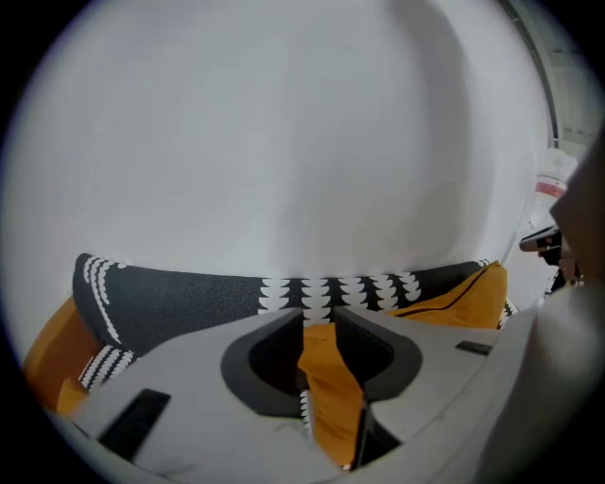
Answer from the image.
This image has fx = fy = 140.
Q1. The spot at pixel [424, 166] closer than 8 centimeters to the lens? Reply YES or NO.
A1. NO

Q2. Distance between the spot at pixel [192, 285] and the spot at pixel [224, 283] please
(Unit: centimetres) Roughly is fine. Just the number.
A2. 6

Q3. Is the spot at pixel [192, 285] less than 40 centimeters away from where the picture was taken? Reply YES or NO.
A3. YES

Q4. For this image, determine the depth of the spot at pixel [423, 129]. (Unit: centimetres) Roughly is fine. Just the number.
A4. 15

Q5. Report the depth value at the spot at pixel [288, 212]. (Unit: centimetres) Roughly is fine. Just the number.
A5. 19

Q6. Find the real distance, not the image one, between the spot at pixel [288, 212] and the spot at pixel [204, 244]. (Unit: centimetres) Roughly is fine. Just the number.
A6. 14

